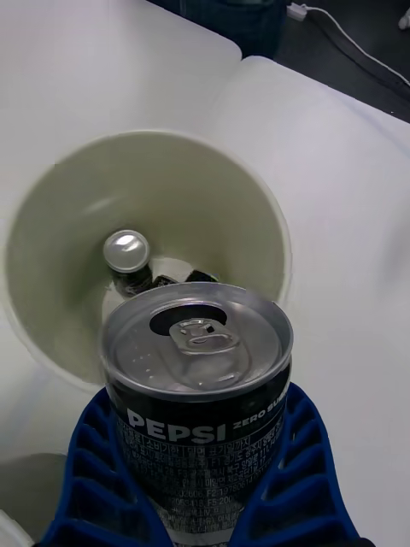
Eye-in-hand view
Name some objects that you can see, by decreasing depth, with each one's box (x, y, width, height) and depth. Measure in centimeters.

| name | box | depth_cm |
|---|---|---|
| white power adapter | [287, 3, 21, 18] | 175.9 |
| white plastic bin | [4, 132, 286, 261] | 33.1 |

